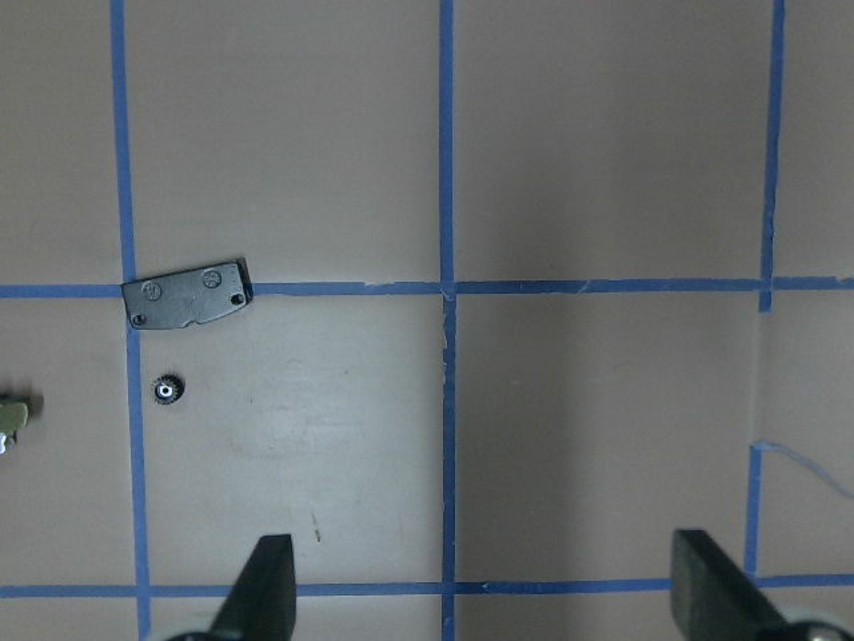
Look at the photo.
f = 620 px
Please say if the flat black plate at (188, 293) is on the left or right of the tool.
left

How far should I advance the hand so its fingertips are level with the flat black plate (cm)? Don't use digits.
thirty centimetres

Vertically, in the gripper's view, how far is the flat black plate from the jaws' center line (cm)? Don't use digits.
five centimetres up

